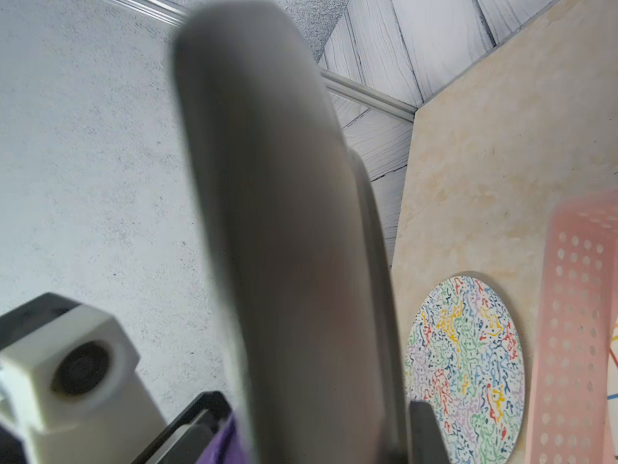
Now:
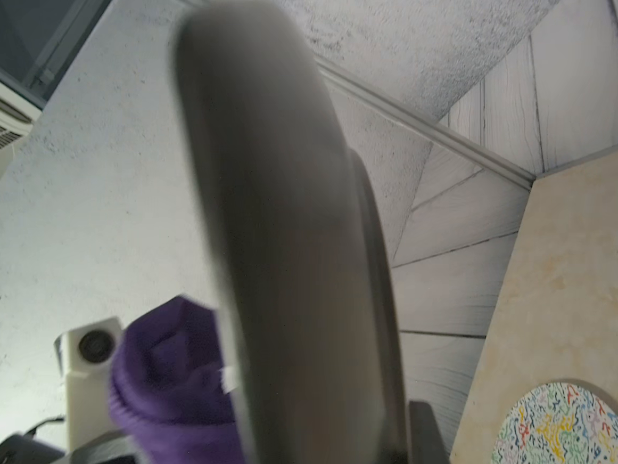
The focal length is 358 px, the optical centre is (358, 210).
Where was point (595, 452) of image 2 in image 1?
[479, 325]
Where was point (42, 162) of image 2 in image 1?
out of view
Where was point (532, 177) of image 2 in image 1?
[413, 109]
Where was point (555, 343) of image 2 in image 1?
[443, 248]
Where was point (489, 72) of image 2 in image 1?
[350, 0]
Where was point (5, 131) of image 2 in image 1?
out of view
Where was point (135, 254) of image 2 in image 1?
out of view
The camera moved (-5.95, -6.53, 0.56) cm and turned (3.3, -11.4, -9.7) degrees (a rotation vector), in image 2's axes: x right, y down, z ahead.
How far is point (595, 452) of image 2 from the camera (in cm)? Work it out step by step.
In image 1: (479, 325)
Lens distortion: small, but non-square pixels can throw off triangulation
Estimated depth ≈ 42.8 cm
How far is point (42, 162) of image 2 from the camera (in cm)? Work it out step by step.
In image 1: out of view, so can't triangulate
Estimated depth ≈ 59.9 cm
